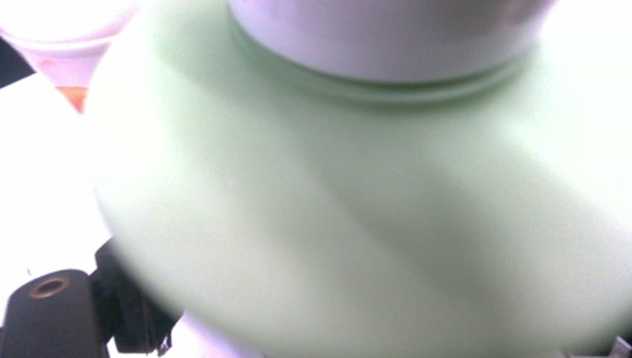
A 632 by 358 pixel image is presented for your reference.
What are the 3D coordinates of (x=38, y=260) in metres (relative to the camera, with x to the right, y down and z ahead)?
(-0.194, 0.057, 0.225)

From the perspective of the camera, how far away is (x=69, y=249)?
0.228m

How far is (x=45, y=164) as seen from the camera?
270mm

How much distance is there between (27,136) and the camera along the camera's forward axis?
0.288 meters

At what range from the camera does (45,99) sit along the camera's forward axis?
0.313 meters

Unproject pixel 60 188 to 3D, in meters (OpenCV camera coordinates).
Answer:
(-0.203, 0.008, 0.256)

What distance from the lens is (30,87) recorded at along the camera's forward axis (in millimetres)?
323

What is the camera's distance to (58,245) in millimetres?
231

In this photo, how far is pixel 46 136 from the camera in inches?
11.30

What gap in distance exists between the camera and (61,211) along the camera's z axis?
0.246 meters

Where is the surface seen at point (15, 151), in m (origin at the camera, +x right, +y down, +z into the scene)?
(-0.260, -0.024, 0.279)

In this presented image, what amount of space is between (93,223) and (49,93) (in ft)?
0.561

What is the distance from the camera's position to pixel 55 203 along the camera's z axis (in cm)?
24.9
